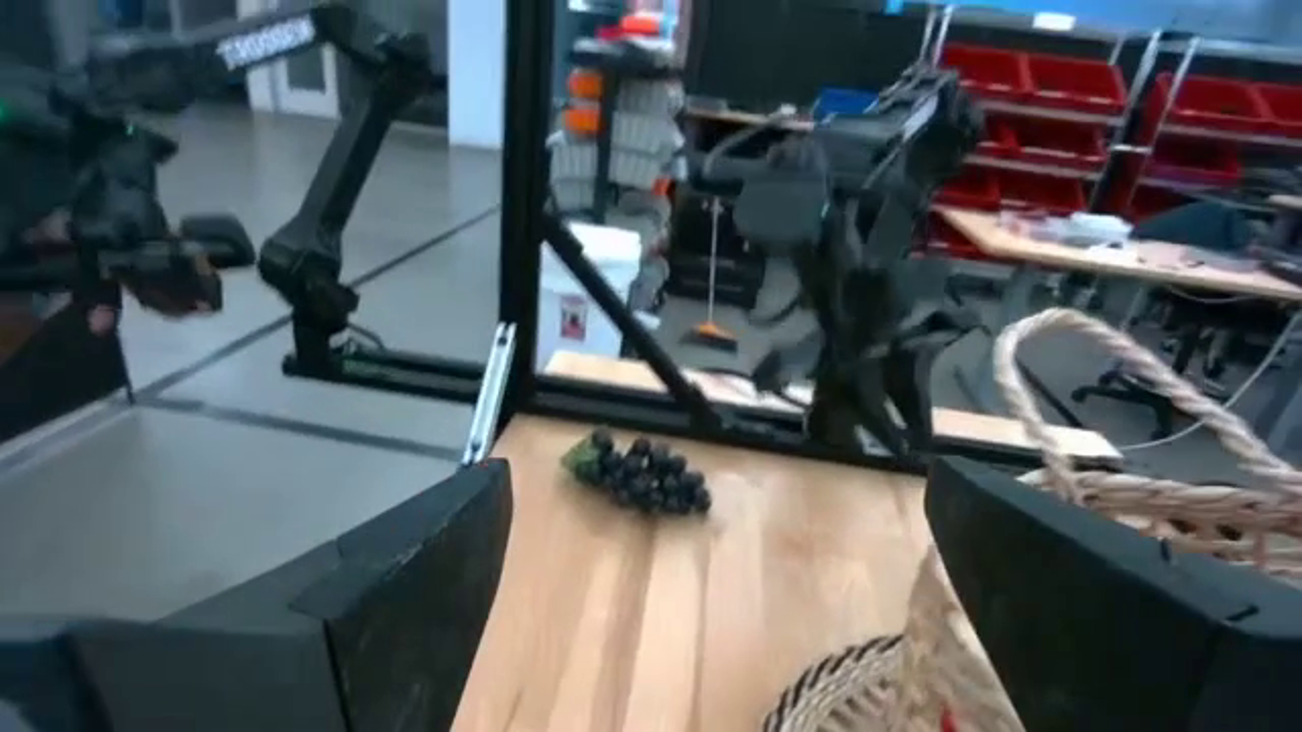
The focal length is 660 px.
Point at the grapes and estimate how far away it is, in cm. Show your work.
Location: (641, 472)
Edge pixels: (568, 452), (710, 495)
Apparent size = sqrt((710 - 568)**2 + (495 - 452)**2) = 148 px
True size ~ 13.8 cm
Depth = focal length * true size / apparent size = 660 * 13.8 / 148 = 61.5 cm
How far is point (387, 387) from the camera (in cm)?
75.3
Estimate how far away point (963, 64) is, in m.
3.669
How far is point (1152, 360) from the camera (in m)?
0.376
